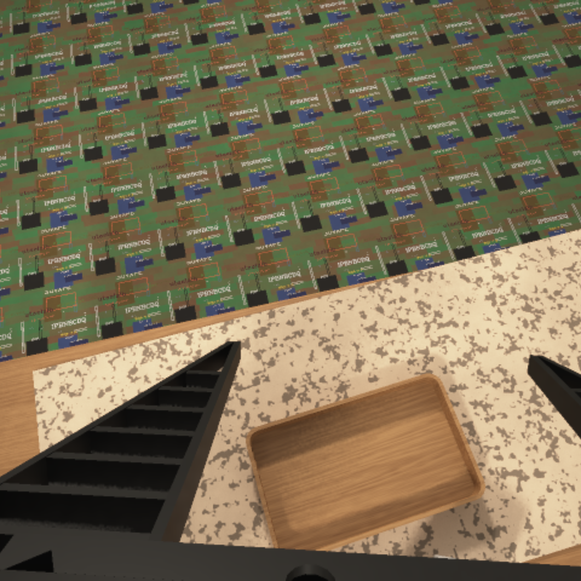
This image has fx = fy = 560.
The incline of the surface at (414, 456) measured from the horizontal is 0 deg.
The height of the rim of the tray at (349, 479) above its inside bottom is 1.8 centimeters.
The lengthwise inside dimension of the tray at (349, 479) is 16.0 centimeters.
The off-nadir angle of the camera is 23 deg.
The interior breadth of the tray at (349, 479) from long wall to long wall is 9.5 centimeters.
